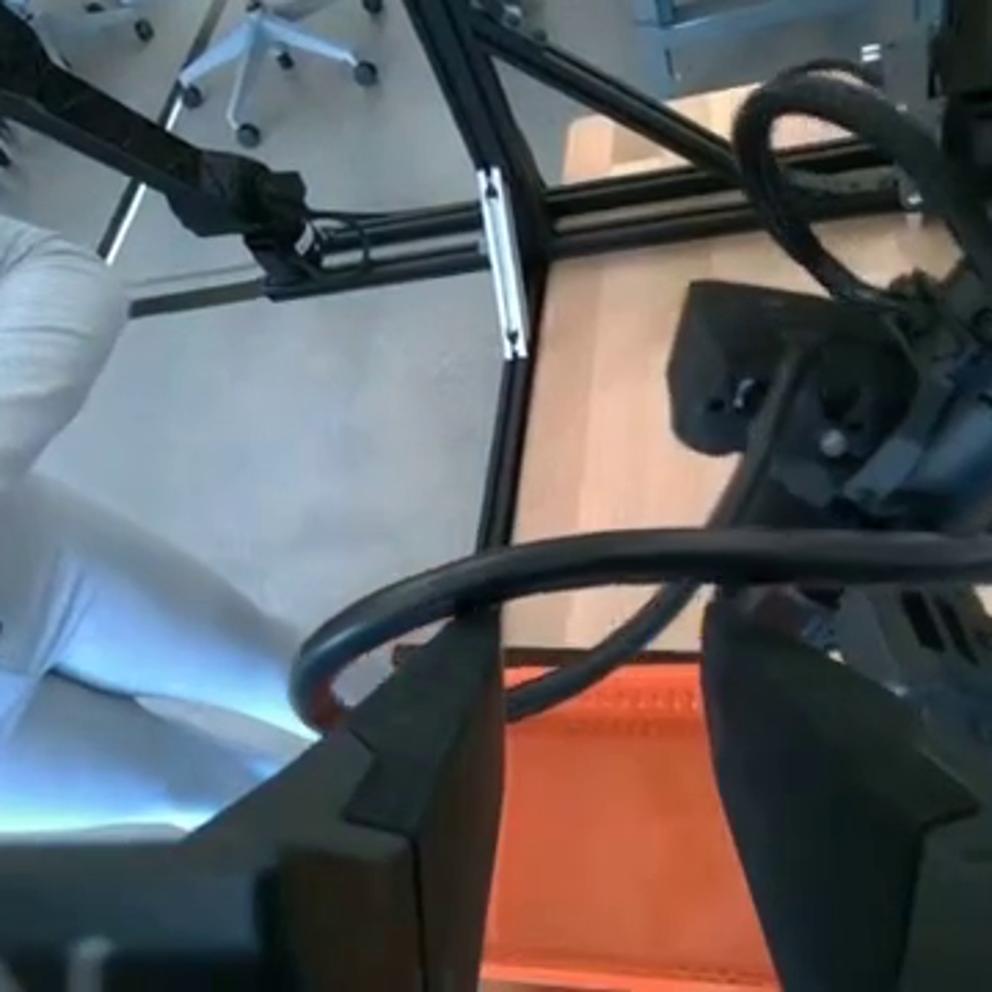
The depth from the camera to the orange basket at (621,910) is 36.2 centimeters.
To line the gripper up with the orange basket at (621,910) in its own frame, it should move 3.0 centimeters to the right and 22.8 centimeters down.
